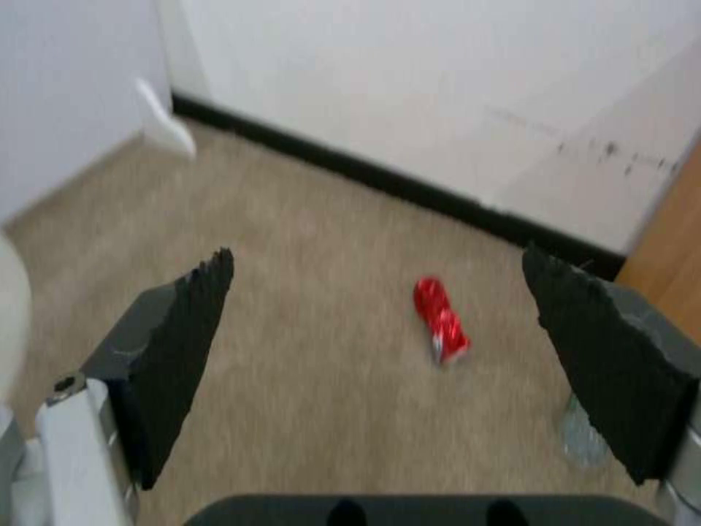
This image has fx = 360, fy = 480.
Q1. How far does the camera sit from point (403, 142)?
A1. 70.9 centimetres.

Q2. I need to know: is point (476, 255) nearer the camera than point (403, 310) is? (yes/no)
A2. No.

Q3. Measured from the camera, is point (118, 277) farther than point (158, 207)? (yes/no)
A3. No.

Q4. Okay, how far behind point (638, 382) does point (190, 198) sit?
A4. 66.4 centimetres.

